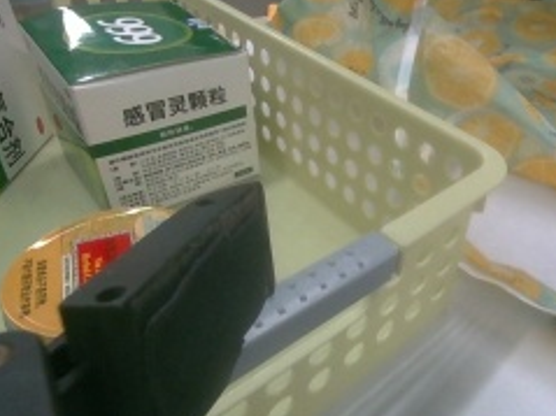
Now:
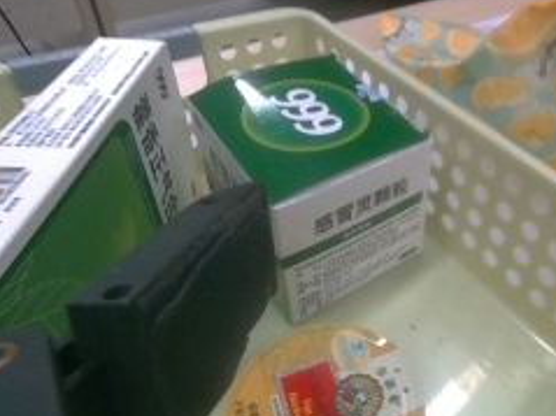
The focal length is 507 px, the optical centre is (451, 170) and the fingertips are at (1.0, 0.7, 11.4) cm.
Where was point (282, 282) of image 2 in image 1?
[95, 172]
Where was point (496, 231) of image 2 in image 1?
[313, 139]
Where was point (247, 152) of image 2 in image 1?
[60, 54]
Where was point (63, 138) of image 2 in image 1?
out of view
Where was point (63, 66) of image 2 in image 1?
out of view
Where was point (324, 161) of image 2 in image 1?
[133, 60]
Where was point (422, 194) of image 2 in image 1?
[245, 108]
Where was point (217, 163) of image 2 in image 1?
[48, 84]
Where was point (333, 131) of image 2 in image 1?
[151, 42]
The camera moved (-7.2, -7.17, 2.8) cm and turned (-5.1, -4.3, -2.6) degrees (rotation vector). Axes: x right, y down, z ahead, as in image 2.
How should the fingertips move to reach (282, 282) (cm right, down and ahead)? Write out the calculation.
Same point in image 1: (95, 172)
Lens distortion: small
Corrected for the turn = (95, 172) rotated by (5.1, 4.3, 2.6) degrees = (149, 113)
Parallax in y = 113 − 282 = -169 px
Pixels from centre = 113 − 170 = -57 px
Depth = (focal length × move down − pixels from centre × move ahead) ÷ parallax = (507 × (-7.17) − (-57) × 2.8) ÷ (-169) = (-3635.19 − (-159.6)) ÷ (-169) = -3475.59 ÷ (-169) = 20.6 cm
Right of the camera = (x − centre x) × depth ÷ focal length = (282 − 451) × 20.6 ÷ 507 = -6.9 cm
Down from the camera = (y − centre y) × depth ÷ focal length = (282 − 170) × 20.6 ÷ 507 = 4.6 cm
Offset = (right, down, depth) − fingertips = (-6.9, 4.6, 20.6) − (1.0, 0.7, 11.4) = (-7.9, 3.9, 9.2) cm
Between the fingers? no
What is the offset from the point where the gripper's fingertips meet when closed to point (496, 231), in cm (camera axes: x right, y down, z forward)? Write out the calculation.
Same point in image 1: (313, 139)
Lens distortion: small
Corrected for the turn = (313, 139) rotated by (5.1, 4.3, 2.6) degrees = (355, 89)
Parallax in y = 89 − 231 = -142 px
Pixels from centre = 89 − 170 = -81 px
Depth = (focal length × move down − pixels from centre × move ahead) ÷ parallax = (507 × (-7.17) − (-81) × 2.8) ÷ (-142) = (-3635.19 − (-226.8)) ÷ (-142) = -3408.39 ÷ (-142) = 24.0 cm
Right of the camera = (x − centre x) × depth ÷ focal length = (496 − 451) × 24.0 ÷ 507 = 2.1 cm
Down from the camera = (y − centre y) × depth ÷ focal length = (231 − 170) × 24.0 ÷ 507 = 2.9 cm
Offset = (right, down, depth) − fingertips = (2.1, 2.9, 24.0) − (1.0, 0.7, 11.4) = (1.1, 2.2, 12.6) cm
Between the fingers? no
